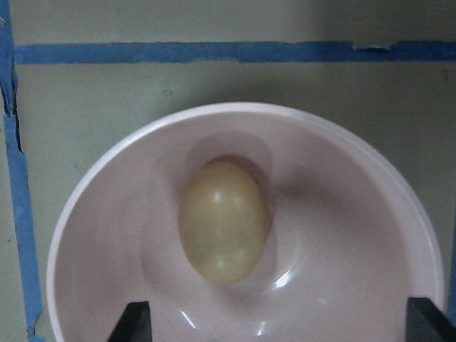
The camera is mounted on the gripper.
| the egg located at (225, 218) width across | 4.4cm |
